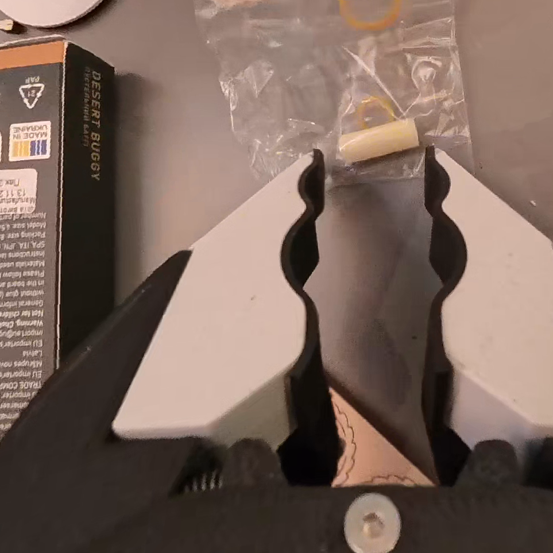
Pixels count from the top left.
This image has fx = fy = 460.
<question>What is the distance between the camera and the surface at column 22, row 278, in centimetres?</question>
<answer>Approximately 16.4 cm.</answer>
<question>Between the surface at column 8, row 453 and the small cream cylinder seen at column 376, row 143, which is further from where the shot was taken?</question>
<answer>It's the small cream cylinder seen at column 376, row 143.</answer>
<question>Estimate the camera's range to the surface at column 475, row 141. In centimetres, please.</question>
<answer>About 13.7 cm from the camera.</answer>
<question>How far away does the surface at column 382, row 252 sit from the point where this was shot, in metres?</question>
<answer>Looks like 0.150 m.</answer>
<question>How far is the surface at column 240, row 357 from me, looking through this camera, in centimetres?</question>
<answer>It's about 7.7 cm away.</answer>
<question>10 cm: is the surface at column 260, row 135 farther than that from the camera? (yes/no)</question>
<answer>Yes</answer>
